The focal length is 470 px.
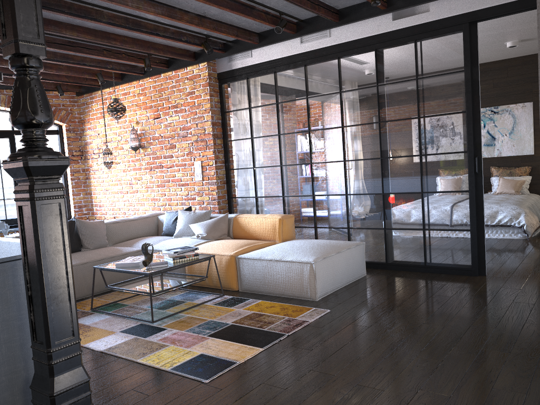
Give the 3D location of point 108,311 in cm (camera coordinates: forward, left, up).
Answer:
(412, 142, -93)

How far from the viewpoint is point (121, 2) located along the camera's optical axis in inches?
153

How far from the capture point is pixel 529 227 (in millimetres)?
6100

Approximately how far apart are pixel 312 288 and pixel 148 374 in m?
1.68

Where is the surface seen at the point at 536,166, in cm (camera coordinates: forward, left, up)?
(777, -443, 65)

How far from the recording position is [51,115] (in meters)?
1.97

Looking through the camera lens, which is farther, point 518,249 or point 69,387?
point 518,249

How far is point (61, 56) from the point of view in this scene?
18.5ft

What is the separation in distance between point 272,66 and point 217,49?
2.28ft

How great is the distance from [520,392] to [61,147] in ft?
24.5

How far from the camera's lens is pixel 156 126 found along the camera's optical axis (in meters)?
6.64

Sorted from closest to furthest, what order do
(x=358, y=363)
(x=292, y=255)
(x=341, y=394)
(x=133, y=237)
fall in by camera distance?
(x=341, y=394) < (x=358, y=363) < (x=292, y=255) < (x=133, y=237)

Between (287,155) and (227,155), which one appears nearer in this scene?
(287,155)

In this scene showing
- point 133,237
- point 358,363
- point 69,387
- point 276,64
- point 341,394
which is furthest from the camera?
point 133,237

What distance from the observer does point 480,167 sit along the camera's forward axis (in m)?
4.39

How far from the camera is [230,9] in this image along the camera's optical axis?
4206mm

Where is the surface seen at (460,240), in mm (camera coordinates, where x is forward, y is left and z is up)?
(4529, -1846, -336)

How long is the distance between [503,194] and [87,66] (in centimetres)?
648

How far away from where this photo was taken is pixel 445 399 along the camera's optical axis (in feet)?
7.33

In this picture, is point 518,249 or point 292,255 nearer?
point 292,255

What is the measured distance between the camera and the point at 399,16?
15.4 ft

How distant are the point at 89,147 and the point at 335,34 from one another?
4.57 m

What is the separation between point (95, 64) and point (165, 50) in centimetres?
107
